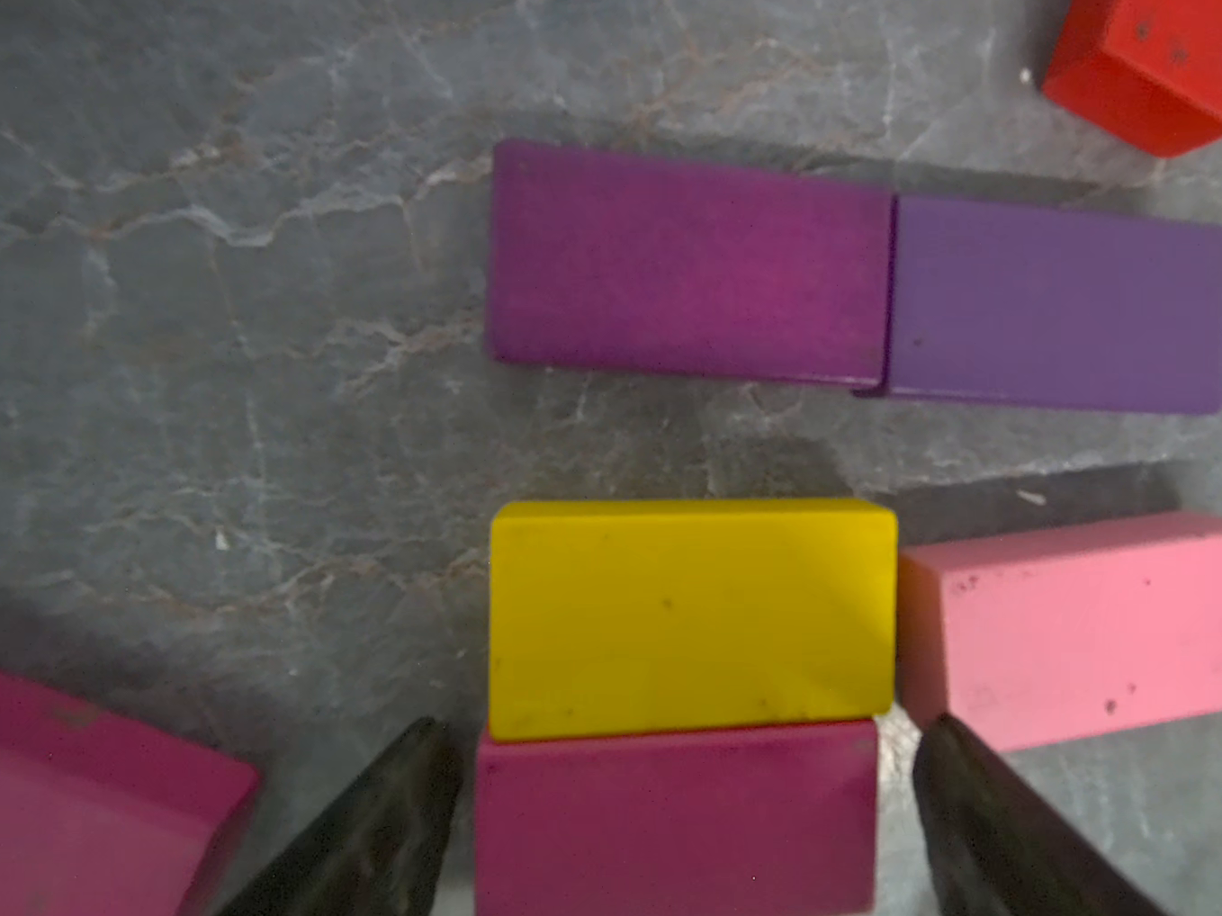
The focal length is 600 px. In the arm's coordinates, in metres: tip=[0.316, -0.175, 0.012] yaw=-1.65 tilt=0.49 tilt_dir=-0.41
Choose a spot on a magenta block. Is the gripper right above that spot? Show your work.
Magenta block: pixel (674, 828)
Where the gripper would land: (679, 743)
Offset right in the image ≈ -0.002 m
Offset up in the image ≈ -0.008 m
Image right, in the arm's axes = (cos(yaw), sin(yaw)) = (cos(-1.65), sin(-1.65)) = (-0.079, -0.997)
Image up, in the arm's axes = (-sin(yaw), cos(yaw)) = (0.997, -0.079)
Move = offset right × image right + offset up × image up = -0.002 × (-0.079, -0.997) + (-0.008) × (0.997, -0.079) = (-0.008, 0.003) m
Target = tip + move = (0.316, -0.175) + (-0.008, 0.003) = (0.308, -0.172) m
Distance to move = √((-0.008)² + 0.003²) = 0.009 m
Lined up (within 0.02 m)? 0.009 < 0.02, so yes
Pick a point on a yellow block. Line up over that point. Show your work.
Yellow block: pixel (692, 616)
Where the gripper would land: (679, 743)
Offset right in the image ≈ 0.000 m
Offset up in the image ≈ 0.021 m
Image right, in the arm's axes = (cos(yaw), sin(yaw)) = (cos(-1.65), sin(-1.65)) = (-0.079, -0.997)
Image up, in the arm's axes = (-sin(yaw), cos(yaw)) = (0.997, -0.079)
Move = offset right × image right + offset up × image up = 0.000 × (-0.079, -0.997) + 0.021 × (0.997, -0.079) = (0.021, -0.002) m
Target = tip + move = (0.316, -0.175) + (0.021, -0.002) = (0.337, -0.177) m
Distance to move = √(0.021² + (-0.002)²) = 0.021 m
Lined up to begin with (within 0.02 m)? 0.021 ≥ 0.02, so no
